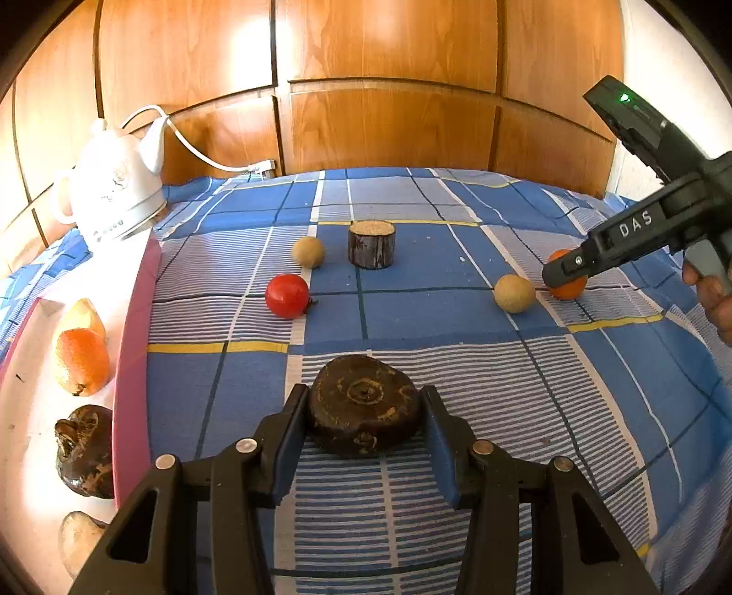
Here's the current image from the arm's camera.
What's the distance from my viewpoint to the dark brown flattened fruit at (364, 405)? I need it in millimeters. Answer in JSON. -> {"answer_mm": 96}
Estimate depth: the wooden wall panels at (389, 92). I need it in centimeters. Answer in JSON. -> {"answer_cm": 34.4}
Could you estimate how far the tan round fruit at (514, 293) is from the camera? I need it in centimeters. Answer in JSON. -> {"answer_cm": 15.5}
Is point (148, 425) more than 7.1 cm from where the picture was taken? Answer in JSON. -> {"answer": true}
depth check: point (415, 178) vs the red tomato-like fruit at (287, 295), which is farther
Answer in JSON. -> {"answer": "point (415, 178)"}
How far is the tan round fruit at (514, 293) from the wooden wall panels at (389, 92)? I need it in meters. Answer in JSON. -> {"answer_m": 0.402}
